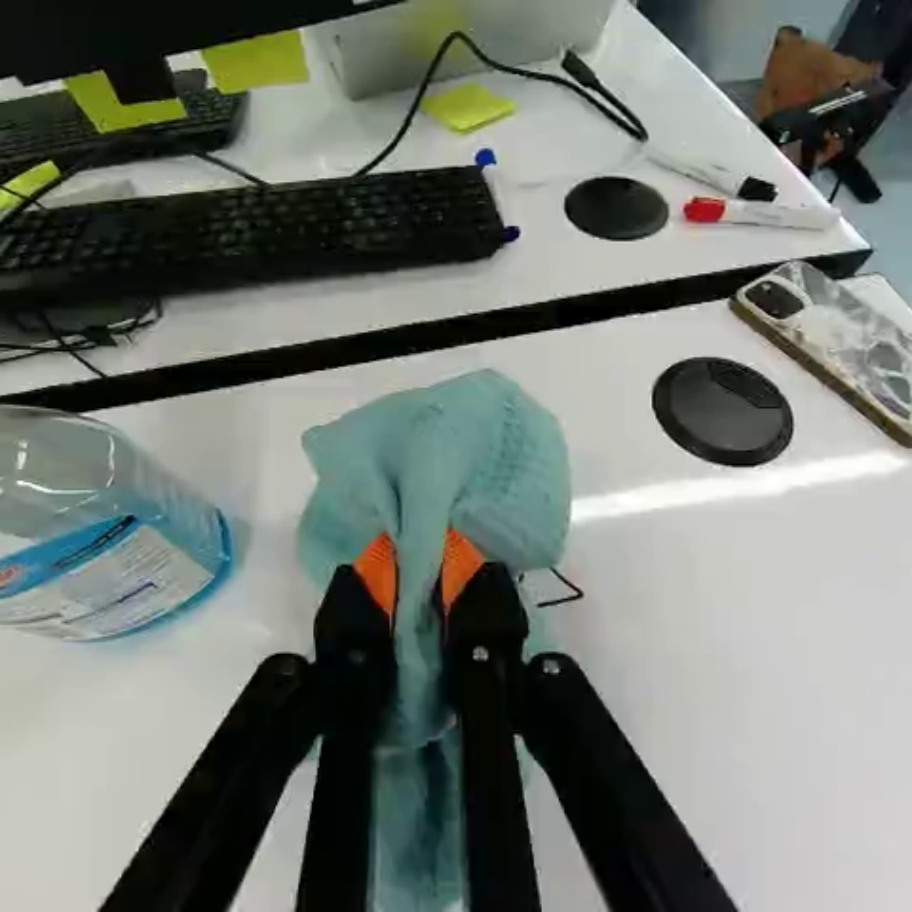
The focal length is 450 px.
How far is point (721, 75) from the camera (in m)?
1.751
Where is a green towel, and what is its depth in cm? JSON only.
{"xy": [462, 451], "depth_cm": 15.0}
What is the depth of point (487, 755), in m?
0.098
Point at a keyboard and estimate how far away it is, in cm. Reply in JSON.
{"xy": [221, 238], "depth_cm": 37.2}
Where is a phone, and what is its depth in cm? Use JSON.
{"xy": [893, 375], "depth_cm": 30.7}
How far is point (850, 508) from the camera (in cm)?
27.7
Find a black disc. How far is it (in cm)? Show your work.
Position in the image: (607, 208)
Edge pixels: (567, 209), (667, 209)
Span in the image = 667 - 567 = 100 px
Actual span ≈ 8.9 cm
Distance from the camera = focal length * actual span / span in the image = 450 * 8.9 / 100 = 40.0 cm
